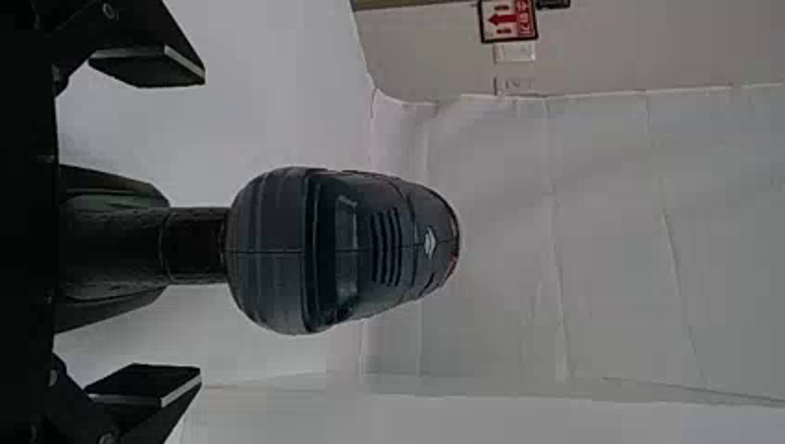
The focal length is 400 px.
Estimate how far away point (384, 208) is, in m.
0.11
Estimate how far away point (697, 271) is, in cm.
78.9
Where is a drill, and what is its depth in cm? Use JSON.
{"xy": [343, 250], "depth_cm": 9.3}
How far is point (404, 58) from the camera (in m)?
1.23
